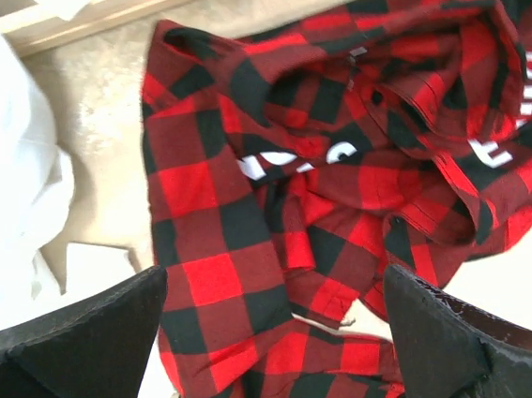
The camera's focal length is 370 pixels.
Which is the closer one to the gripper tips, the large white garment at [30, 169] or the plaid cloth at [405, 128]? plaid cloth
